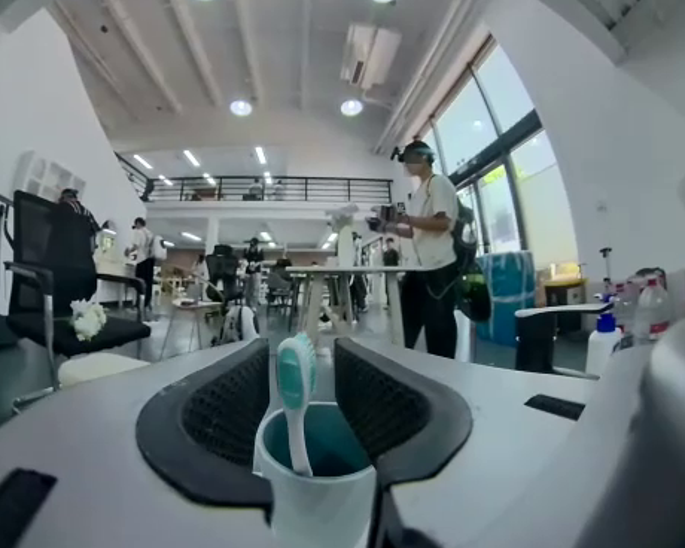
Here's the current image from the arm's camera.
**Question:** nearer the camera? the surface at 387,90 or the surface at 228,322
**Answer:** the surface at 228,322

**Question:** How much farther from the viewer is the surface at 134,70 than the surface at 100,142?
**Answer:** 2.1 ft

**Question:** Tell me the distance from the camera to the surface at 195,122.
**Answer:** 14.3 ft

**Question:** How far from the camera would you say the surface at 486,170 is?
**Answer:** 10.8 ft

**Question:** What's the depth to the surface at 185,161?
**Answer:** 15.9 ft

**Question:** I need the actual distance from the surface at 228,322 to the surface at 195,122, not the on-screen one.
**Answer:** 19.6 ft

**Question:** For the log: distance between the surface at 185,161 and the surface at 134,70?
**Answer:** 9.3 ft

